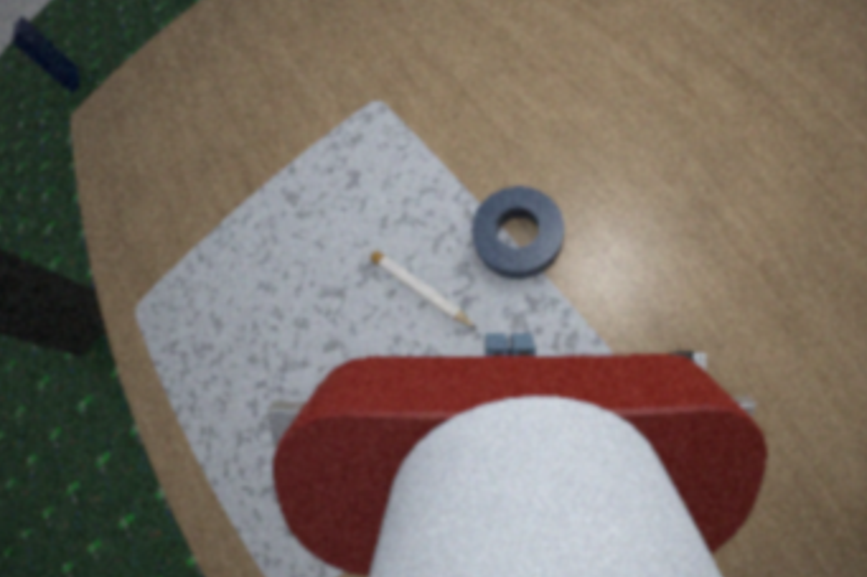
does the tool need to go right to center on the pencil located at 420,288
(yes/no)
No
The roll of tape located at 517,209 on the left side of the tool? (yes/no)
No
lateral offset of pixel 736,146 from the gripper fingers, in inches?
Right: 8.1 in
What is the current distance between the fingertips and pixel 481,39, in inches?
Roughly 14.9 in
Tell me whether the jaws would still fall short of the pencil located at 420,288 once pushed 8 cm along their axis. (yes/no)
Yes
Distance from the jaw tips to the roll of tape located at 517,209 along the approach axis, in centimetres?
Roughly 20.6 cm
